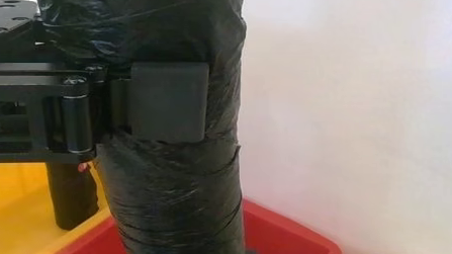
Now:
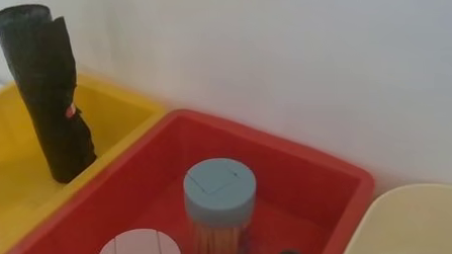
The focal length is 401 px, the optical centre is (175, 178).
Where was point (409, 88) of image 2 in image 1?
[370, 176]
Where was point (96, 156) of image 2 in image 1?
[99, 208]
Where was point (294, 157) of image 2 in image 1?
[273, 226]
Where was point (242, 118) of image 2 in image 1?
hidden
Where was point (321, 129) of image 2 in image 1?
[298, 203]
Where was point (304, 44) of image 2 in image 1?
[287, 131]
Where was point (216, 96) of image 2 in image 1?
hidden
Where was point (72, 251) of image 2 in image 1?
out of view
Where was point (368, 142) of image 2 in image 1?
[337, 218]
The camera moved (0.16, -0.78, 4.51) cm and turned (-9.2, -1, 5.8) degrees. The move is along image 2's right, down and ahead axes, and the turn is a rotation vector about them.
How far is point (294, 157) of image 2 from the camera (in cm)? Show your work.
Match in image 1: (273, 226)
Lens distortion: small
Corrected for the turn = (273, 226) rotated by (9.2, 1, -5.8) degrees = (281, 151)
Disparity in x = 281 - 294 = -13 px
Pixels from centre = 281 - 175 = 106 px
Depth = (focal length * move right - pixels from centre * move ahead) / disparity = (401 * 0.16 - 106 * 4.51) / (-13) = (64.16 - 478.06) / (-13) = -413.9 / (-13) = 31.8 cm
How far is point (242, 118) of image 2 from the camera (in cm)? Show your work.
Match in image 1: hidden, so can't triangulate
Estimated depth: about 35.8 cm
